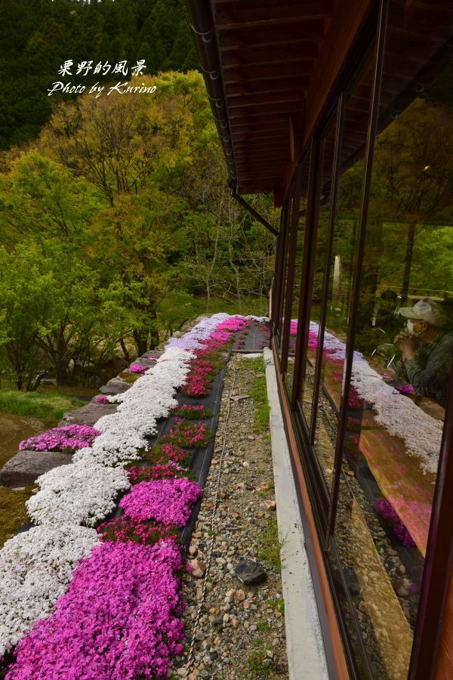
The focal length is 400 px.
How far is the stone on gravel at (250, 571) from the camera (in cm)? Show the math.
Opposite edges: (234, 573), (266, 573)
Real span ≈ 27.4 cm
Apparent span = 266 - 234 = 32 px
Depth = focal length · real span / apparent span = 400 · 27.4 / 32 = 342.5 cm
